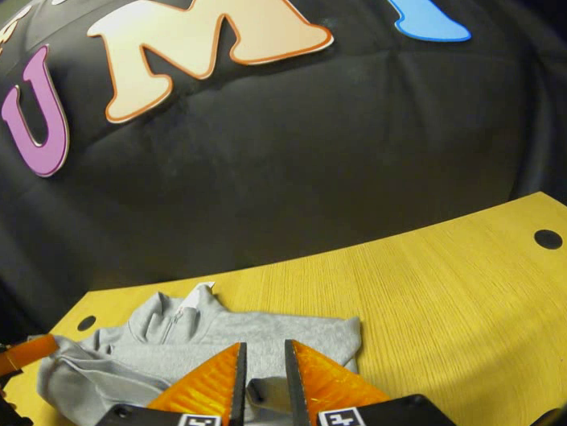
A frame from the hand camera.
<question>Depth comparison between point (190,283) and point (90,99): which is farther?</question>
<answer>point (190,283)</answer>
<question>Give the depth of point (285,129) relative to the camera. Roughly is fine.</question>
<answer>around 35 centimetres</answer>
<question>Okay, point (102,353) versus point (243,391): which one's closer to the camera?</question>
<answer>point (243,391)</answer>
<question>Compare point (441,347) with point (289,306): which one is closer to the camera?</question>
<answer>point (441,347)</answer>
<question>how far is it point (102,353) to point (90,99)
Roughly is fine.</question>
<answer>around 49 centimetres</answer>
